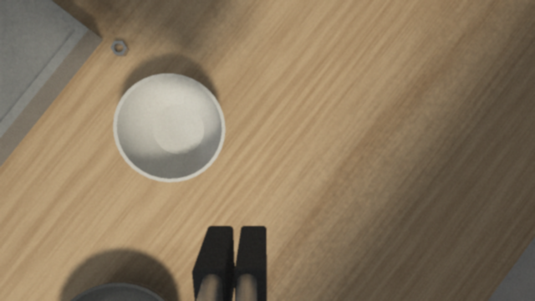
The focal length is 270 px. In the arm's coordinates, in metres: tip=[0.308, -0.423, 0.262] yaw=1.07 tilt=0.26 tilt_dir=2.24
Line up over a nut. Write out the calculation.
Nut: pixel (116, 45)
Going straight down, the gripper lands at: (237, 178)
Gap right in the image ≈ -0.115 m
Gap up in the image ≈ 0.132 m
Image right, in the arm's axes = (cos(yaw), sin(yaw)) = (cos(1.07), sin(1.07)) = (0.480, 0.877)
Image up, in the arm's axes = (-sin(yaw), cos(yaw)) = (-0.877, 0.480)
Move = gap right * image right + gap up * image up = -0.115 * (0.480, 0.877) + 0.132 * (-0.877, 0.480) = (-0.171, -0.037) m
Goal = tip + move = (0.308, -0.423) + (-0.171, -0.037) = (0.137, -0.460) m
Length of the move = sqrt((-0.171)^2 + (-0.037)^2) = 0.175 m
Lined up to begin with (within 0.02 m)? 0.175 >= 0.02, so no
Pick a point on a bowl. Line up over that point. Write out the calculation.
Bowl: pixel (169, 127)
Going straight down, the gripper lands at: (237, 178)
Gap right in the image ≈ -0.068 m
Gap up in the image ≈ 0.053 m
Image right, in the arm's axes = (cos(yaw), sin(yaw)) = (cos(1.07), sin(1.07)) = (0.480, 0.877)
Image up, in the arm's axes = (-sin(yaw), cos(yaw)) = (-0.877, 0.480)
Move = gap right * image right + gap up * image up = -0.068 * (0.480, 0.877) + 0.053 * (-0.877, 0.480) = (-0.079, -0.034) m
Goal = tip + move = (0.308, -0.423) + (-0.079, -0.034) = (0.229, -0.457) m
Length of the move = sqrt((-0.079)^2 + (-0.034)^2) = 0.086 m
Lined up to begin with (within 0.02 m)? 0.086 >= 0.02, so no
